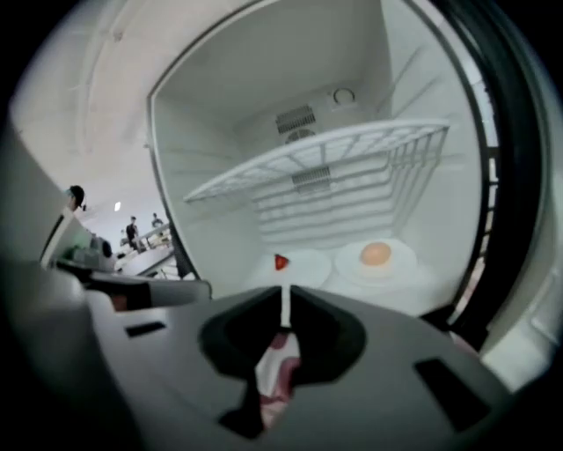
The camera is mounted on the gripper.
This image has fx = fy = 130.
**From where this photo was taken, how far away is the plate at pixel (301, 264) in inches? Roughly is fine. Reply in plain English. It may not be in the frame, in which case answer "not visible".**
Looks like 12in.

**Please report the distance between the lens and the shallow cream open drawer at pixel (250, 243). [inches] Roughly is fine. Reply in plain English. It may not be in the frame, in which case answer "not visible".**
not visible

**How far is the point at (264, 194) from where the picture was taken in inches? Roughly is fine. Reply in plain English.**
It's roughly 13in from the lens.

